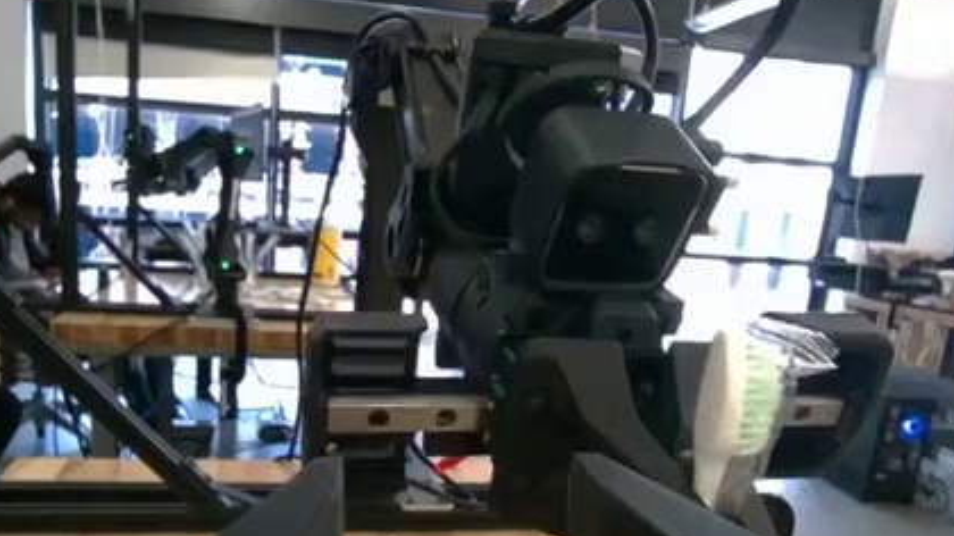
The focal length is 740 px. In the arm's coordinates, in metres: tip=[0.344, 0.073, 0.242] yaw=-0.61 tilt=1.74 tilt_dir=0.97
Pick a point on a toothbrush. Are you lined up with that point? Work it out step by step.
Toothbrush: at (739, 398)
Going straight down, the gripper lands: below the image
Offset right in the image ≈ 0.063 m
Offset up in the image ≈ 0.053 m
Image right, in the arm's axes = (cos(yaw), sin(yaw)) = (cos(-0.61), sin(-0.61)) = (0.820, -0.573)
Image up, in the arm's axes = (-sin(yaw), cos(yaw)) = (0.573, 0.820)
Move = offset right × image right + offset up × image up = 0.063 × (0.820, -0.573) + 0.053 × (0.573, 0.820) = (0.082, 0.007) m
Target = tip + move = (0.344, 0.073) + (0.082, 0.007) = (0.426, 0.080) m
Length of the move = √(0.082² + 0.007²) = 0.082 m
Lined up (within 0.02 m)? 0.082 ≥ 0.02, so no
